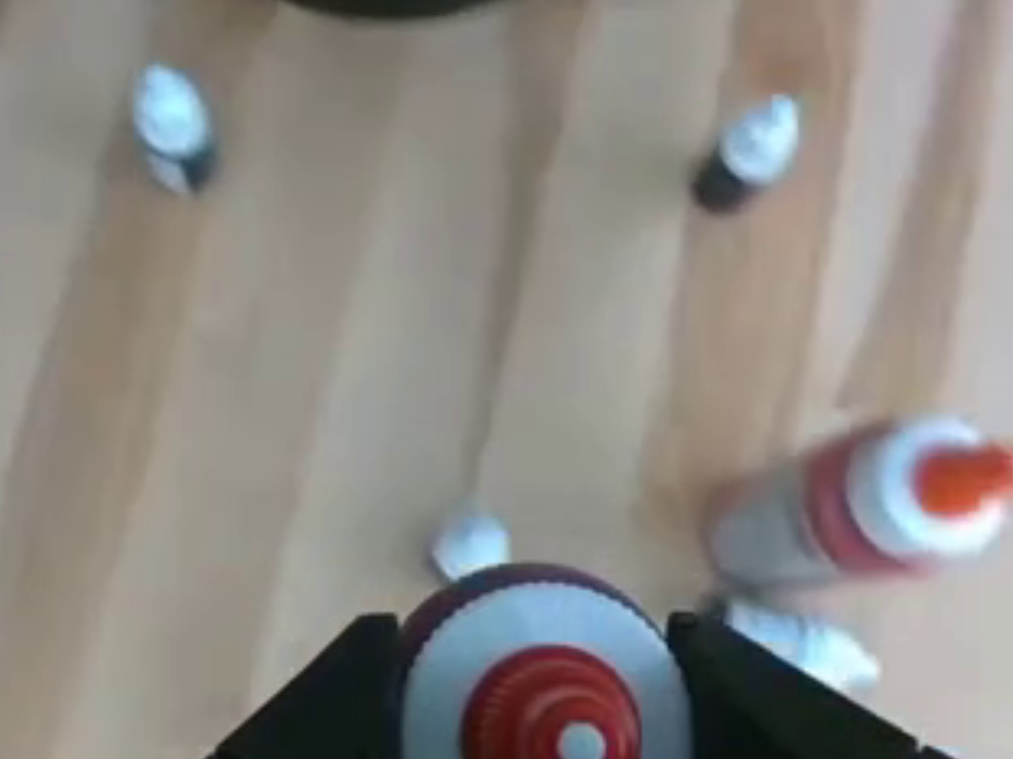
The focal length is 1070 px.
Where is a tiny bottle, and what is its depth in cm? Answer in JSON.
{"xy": [890, 500], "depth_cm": 21.2}
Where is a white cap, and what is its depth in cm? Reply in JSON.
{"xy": [174, 125], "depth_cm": 26.7}
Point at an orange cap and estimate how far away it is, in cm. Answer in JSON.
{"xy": [969, 477], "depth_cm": 20.2}
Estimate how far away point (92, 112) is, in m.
0.303
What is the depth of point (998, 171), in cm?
33.0
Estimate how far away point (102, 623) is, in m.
0.282
